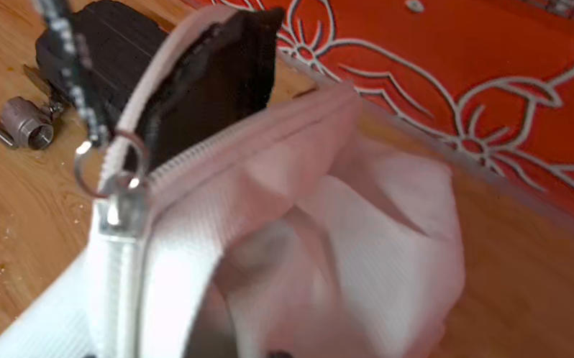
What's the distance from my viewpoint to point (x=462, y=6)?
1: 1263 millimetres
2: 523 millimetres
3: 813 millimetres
2
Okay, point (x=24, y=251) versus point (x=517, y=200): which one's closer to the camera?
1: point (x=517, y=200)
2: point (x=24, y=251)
2
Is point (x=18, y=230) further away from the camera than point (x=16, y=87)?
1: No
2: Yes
1
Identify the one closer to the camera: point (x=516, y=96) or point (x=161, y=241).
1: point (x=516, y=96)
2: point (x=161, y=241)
2
